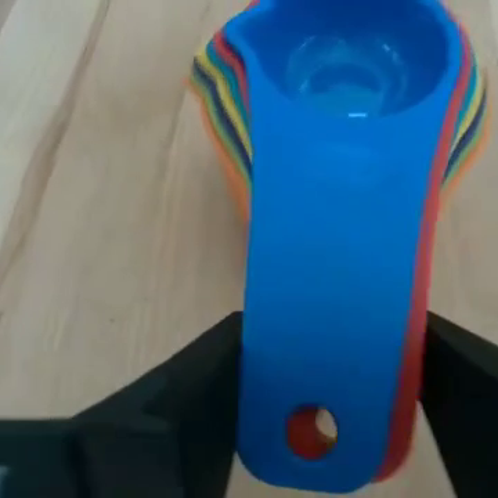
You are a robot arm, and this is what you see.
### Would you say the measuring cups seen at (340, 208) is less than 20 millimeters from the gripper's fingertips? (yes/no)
No

